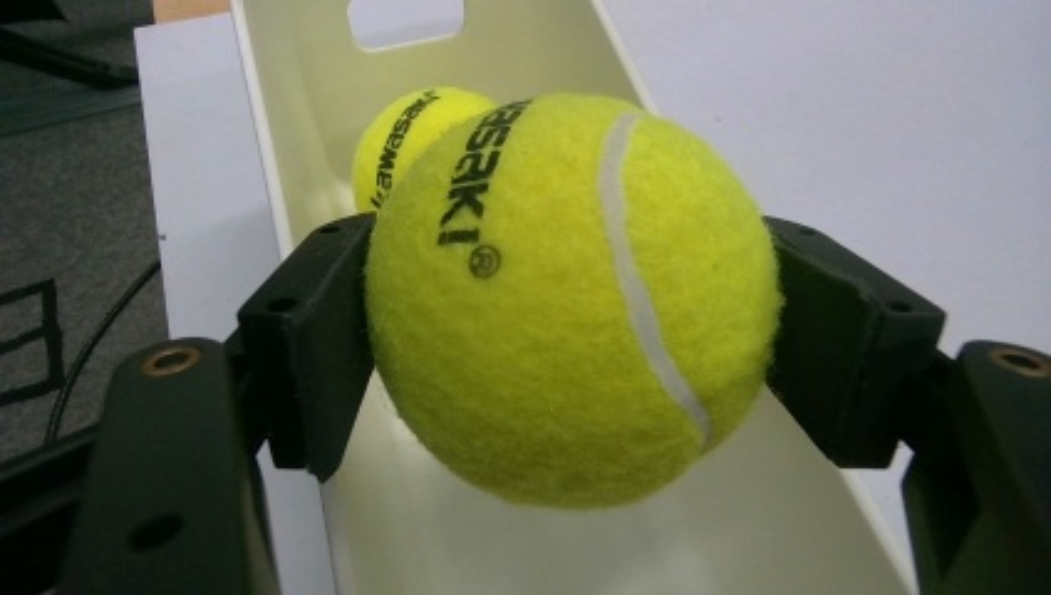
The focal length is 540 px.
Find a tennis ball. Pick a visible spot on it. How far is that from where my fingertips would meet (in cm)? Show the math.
Where the fingertips would meet: at (574, 328), depth: about 11.2 cm
Tennis ball: at (573, 293), depth: about 7.2 cm
Ahead = object depth - fingertip depth = 7.2 - 11.2 = -4.0 cm
Right of the fingertips: about -0.4 cm
Down from the fingertips: about -0.7 cm
Distance = sqrt(ahead^2 + right^2 + down^2) = sqrt((-4.0)^2 + (-0.4)^2 + (-0.7)^2) = 4.1 cm
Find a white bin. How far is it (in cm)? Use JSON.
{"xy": [432, 551], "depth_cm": 17.6}
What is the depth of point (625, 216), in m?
0.07
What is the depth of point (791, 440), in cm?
11.1
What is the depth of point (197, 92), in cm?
25.4
